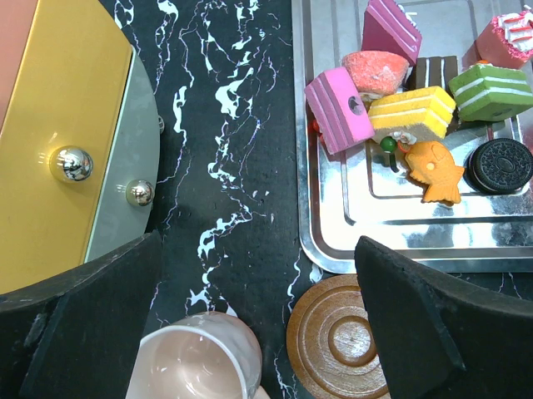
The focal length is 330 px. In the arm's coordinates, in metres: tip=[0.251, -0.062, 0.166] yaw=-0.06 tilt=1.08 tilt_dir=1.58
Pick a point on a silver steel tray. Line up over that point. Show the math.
Silver steel tray: pixel (352, 197)
Where the gripper would land: (282, 256)
Offset right in the picture: about 0.065 m
Offset up in the picture: about 0.053 m
Picture right, in the arm's axes = (cos(yaw), sin(yaw)) = (cos(-0.06), sin(-0.06)) = (0.998, -0.060)
Picture up, in the arm's axes = (-sin(yaw), cos(yaw)) = (0.060, 0.998)
Move = offset right * picture right + offset up * picture up = 0.065 * (0.998, -0.060) + 0.053 * (0.060, 0.998) = (0.068, 0.049) m
New position = tip + move = (0.251, -0.062) + (0.068, 0.049) = (0.319, -0.013) m
Length of the move = sqrt(0.068^2 + 0.049^2) = 0.084 m
Lined up before moving (within 0.02 m)? 0.084 >= 0.02, so no
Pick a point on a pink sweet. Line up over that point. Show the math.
Pink sweet: pixel (336, 103)
Where the gripper would land: (282, 256)
Offset right in the picture: about 0.050 m
Offset up in the picture: about 0.122 m
Picture right, in the arm's axes = (cos(yaw), sin(yaw)) = (cos(-0.06), sin(-0.06)) = (0.998, -0.060)
Picture up, in the arm's axes = (-sin(yaw), cos(yaw)) = (0.060, 0.998)
Move = offset right * picture right + offset up * picture up = 0.050 * (0.998, -0.060) + 0.122 * (0.060, 0.998) = (0.057, 0.119) m
New position = tip + move = (0.251, -0.062) + (0.057, 0.119) = (0.308, 0.057) m
Length of the move = sqrt(0.057^2 + 0.119^2) = 0.132 m
Lined up before moving (within 0.02 m)? 0.132 >= 0.02, so no
